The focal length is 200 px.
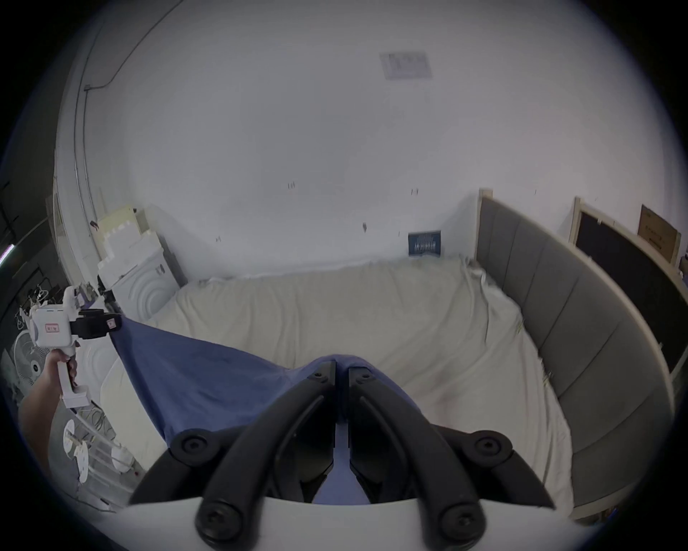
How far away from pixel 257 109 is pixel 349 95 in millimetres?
474

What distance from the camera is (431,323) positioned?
0.603m

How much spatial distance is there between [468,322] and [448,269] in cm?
33.3

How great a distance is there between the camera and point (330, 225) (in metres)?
1.057

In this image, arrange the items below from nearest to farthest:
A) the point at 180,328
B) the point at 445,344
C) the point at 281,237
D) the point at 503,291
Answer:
the point at 445,344 → the point at 503,291 → the point at 180,328 → the point at 281,237

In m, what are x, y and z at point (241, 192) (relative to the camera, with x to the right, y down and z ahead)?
(-0.594, -0.481, 1.017)

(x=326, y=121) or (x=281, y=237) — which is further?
(x=281, y=237)

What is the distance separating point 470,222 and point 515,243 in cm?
44.7

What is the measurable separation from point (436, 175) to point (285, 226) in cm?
84.1

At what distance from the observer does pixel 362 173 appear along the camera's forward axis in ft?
2.938

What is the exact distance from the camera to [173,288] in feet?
4.255

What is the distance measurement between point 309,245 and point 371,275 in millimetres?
415

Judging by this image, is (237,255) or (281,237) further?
(237,255)

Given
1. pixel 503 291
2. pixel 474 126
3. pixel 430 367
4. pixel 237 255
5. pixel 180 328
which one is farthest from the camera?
pixel 237 255

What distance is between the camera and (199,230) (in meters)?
1.188

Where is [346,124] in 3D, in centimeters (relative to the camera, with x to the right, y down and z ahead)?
(1.0, -70.1, 77.5)

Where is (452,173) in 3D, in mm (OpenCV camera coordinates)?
(525, -496, 814)

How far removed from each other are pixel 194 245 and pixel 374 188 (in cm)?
134.4

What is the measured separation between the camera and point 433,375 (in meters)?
0.451

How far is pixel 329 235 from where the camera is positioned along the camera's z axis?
109.0 centimetres

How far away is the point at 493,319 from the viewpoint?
52.2 centimetres

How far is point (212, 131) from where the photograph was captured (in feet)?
2.689
